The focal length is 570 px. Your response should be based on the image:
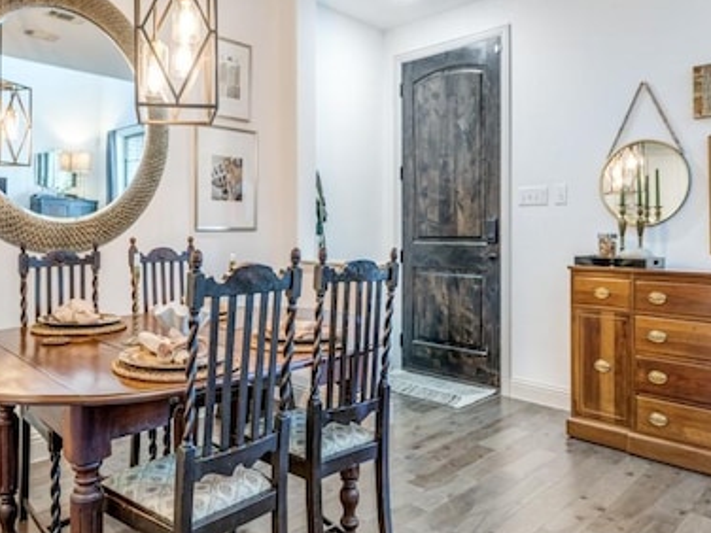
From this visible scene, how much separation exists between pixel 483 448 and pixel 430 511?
795 mm

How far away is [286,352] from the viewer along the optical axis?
151 centimetres

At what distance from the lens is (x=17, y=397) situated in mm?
1266

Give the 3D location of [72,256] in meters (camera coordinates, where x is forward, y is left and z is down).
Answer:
(2.31, 1.22, -0.04)

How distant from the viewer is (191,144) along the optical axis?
3307 millimetres

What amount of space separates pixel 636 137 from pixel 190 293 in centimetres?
316

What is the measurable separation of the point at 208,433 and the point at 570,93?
332cm

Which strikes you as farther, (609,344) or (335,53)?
(335,53)

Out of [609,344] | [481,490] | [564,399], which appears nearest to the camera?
[481,490]

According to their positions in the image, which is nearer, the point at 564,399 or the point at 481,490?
the point at 481,490

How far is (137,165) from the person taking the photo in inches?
118

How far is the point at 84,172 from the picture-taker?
278 centimetres

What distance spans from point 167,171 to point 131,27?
81cm

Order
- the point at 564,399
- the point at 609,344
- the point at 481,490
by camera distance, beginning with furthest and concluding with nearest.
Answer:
the point at 564,399 > the point at 609,344 > the point at 481,490

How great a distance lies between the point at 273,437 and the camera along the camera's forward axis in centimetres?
153

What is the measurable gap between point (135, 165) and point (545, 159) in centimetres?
261

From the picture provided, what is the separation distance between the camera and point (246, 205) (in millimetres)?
3665

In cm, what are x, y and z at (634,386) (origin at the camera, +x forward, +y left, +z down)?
(318, -138, 59)

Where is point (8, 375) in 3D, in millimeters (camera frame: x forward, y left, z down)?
(1421, 916, 287)

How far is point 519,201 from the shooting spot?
4036 mm

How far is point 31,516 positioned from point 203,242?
1760 millimetres

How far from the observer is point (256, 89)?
3.69 m
